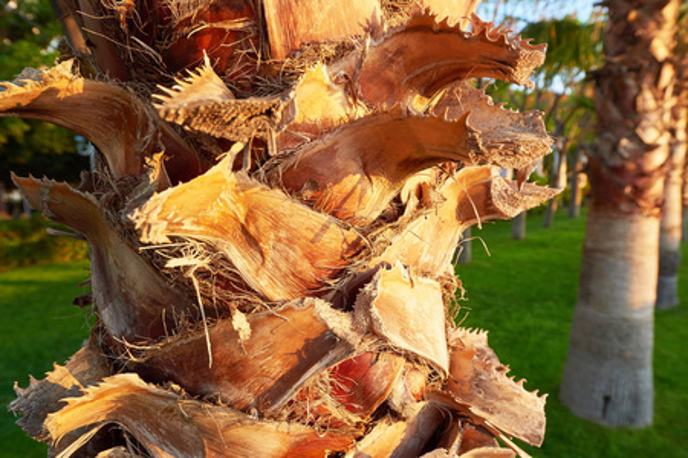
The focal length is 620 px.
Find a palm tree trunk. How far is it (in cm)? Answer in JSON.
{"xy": [613, 322], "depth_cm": 294.6}
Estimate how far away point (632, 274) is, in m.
2.86
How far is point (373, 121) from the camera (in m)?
1.03
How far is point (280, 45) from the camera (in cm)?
107.1
